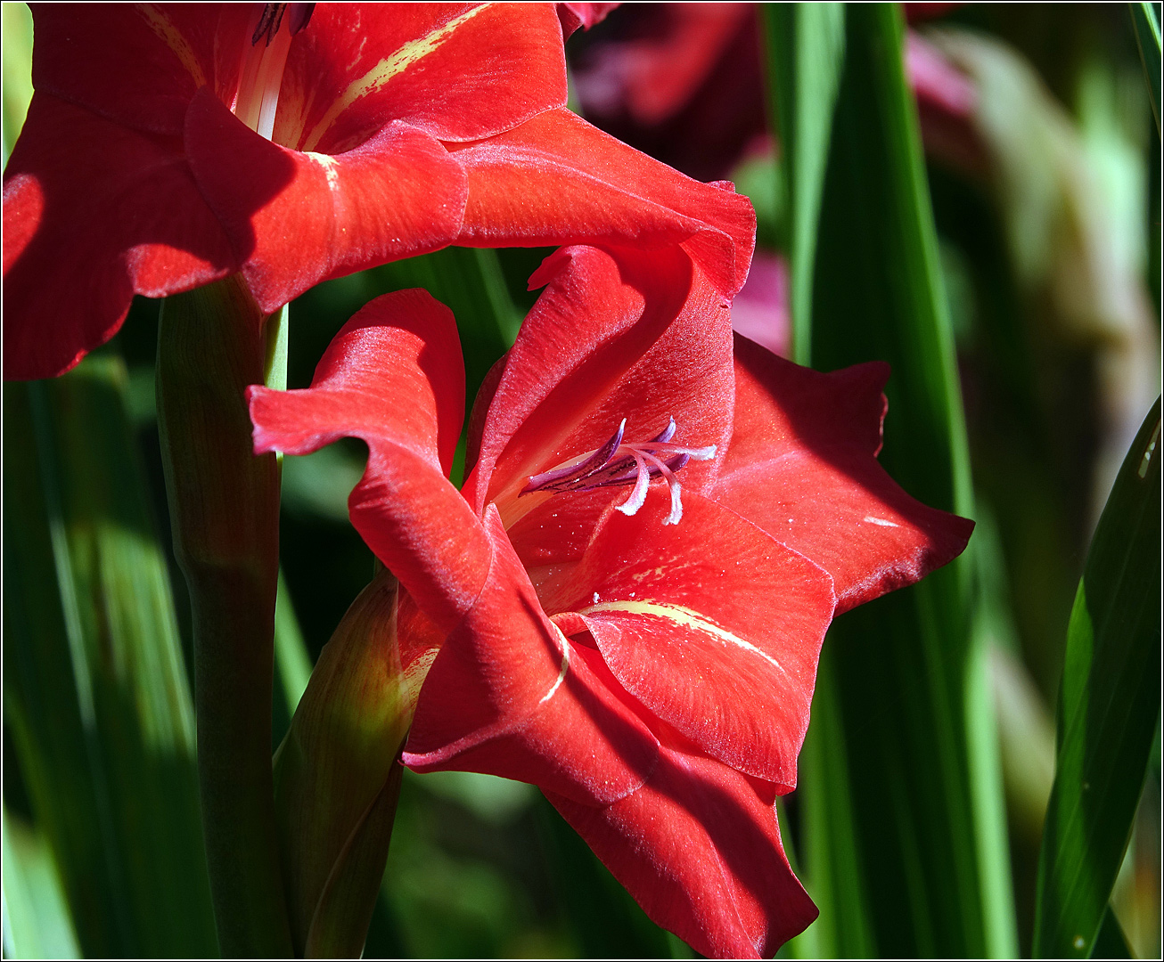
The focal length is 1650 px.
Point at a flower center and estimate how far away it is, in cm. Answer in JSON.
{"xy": [627, 468], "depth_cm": 22.0}
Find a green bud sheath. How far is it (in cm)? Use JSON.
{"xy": [345, 778], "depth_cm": 20.4}
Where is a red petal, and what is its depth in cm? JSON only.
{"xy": [402, 440], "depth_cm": 18.1}
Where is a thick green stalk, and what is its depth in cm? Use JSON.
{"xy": [227, 589], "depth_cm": 20.1}
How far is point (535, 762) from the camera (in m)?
0.187
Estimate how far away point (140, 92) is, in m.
0.186
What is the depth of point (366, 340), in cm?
19.2
